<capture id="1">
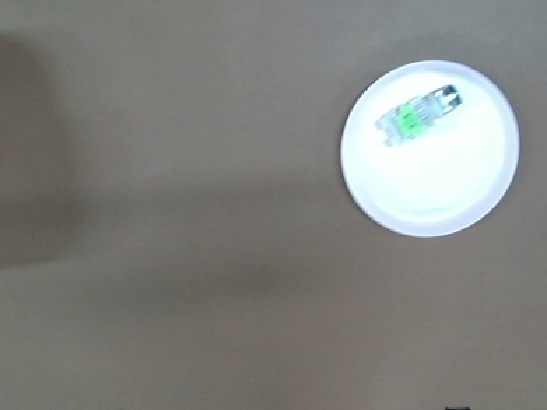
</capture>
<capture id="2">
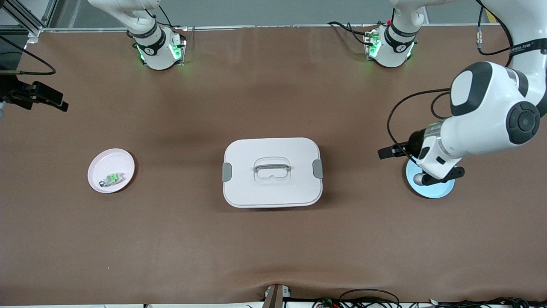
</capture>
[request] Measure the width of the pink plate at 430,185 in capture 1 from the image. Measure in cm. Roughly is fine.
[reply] Approximately 19 centimetres.
